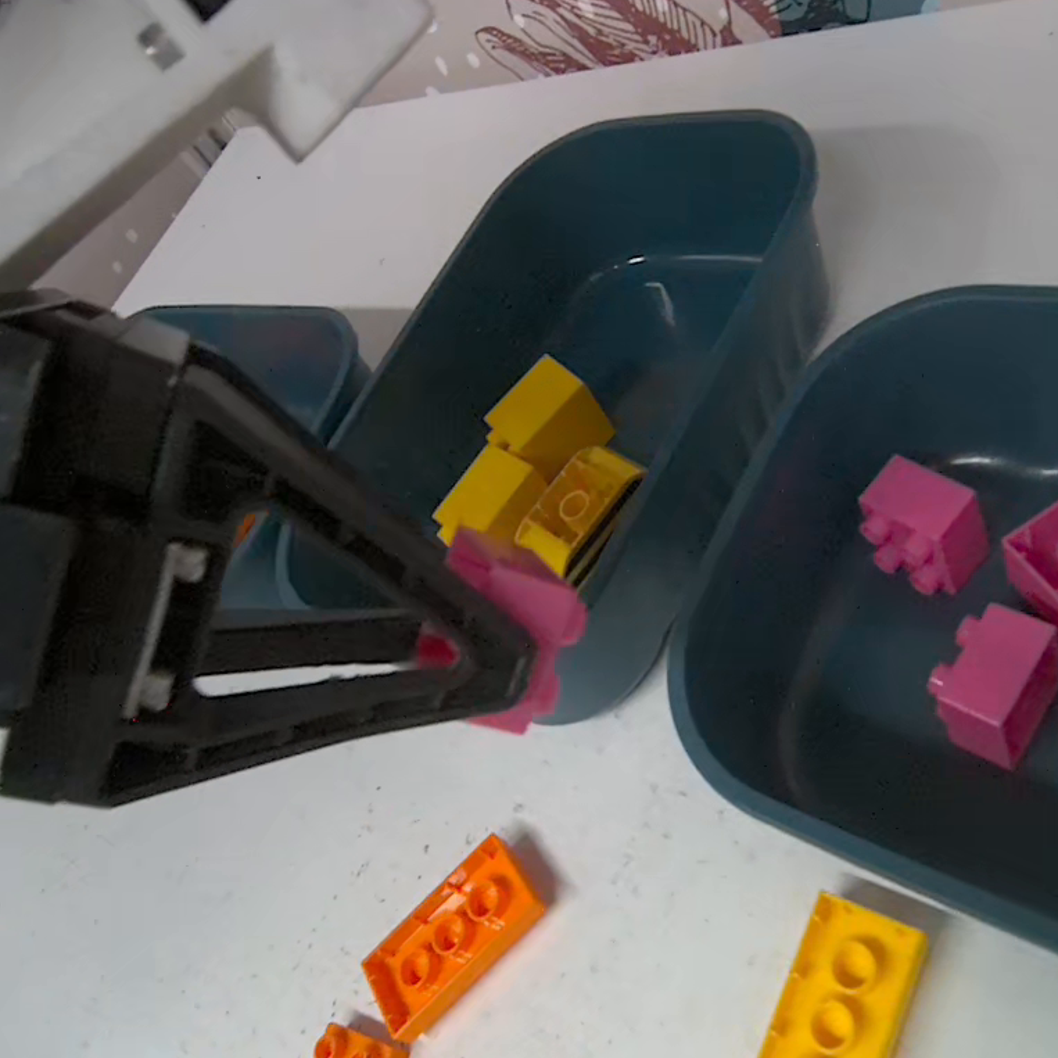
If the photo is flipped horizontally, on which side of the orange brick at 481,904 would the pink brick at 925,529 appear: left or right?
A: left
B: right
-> A
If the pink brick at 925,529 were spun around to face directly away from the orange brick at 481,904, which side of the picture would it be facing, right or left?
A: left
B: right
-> B
